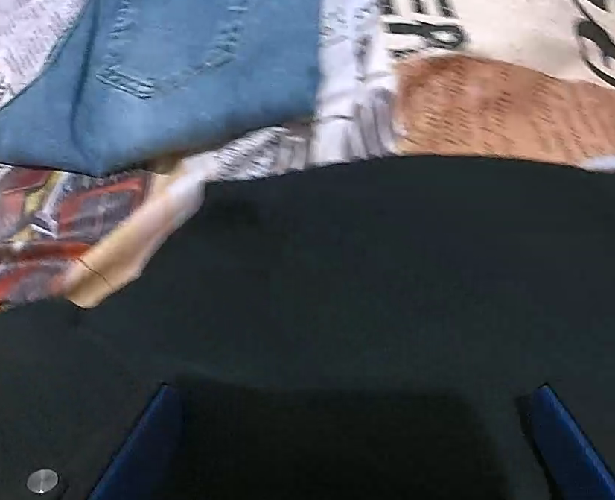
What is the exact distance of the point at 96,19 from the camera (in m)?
0.290

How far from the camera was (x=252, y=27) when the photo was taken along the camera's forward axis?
0.252 metres

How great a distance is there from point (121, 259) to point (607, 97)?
0.289m

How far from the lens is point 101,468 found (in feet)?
0.245

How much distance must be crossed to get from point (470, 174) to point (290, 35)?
138 millimetres

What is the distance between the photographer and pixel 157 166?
0.258 meters

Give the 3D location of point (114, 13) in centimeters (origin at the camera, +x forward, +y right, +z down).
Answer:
(29.0, -14.9, -17.6)

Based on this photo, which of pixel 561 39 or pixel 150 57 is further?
pixel 150 57

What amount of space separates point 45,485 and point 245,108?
0.630ft

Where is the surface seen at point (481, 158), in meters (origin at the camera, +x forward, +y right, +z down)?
(0.167, 0.067, -0.036)

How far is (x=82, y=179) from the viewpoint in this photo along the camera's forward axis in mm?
255

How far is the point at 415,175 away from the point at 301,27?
0.129m

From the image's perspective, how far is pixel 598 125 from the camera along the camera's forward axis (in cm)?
21.4

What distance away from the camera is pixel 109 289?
0.703 ft

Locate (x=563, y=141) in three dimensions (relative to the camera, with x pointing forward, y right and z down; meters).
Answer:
(0.210, 0.134, -0.059)

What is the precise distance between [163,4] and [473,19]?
0.700 feet

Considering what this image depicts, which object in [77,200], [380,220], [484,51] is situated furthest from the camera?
[77,200]

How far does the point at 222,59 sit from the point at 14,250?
0.529ft

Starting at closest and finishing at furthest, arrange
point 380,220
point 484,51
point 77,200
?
1. point 380,220
2. point 484,51
3. point 77,200

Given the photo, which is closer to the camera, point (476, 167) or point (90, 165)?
point (476, 167)

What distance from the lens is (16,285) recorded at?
215 millimetres

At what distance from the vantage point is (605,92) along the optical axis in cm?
22.3

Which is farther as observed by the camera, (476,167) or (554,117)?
(554,117)
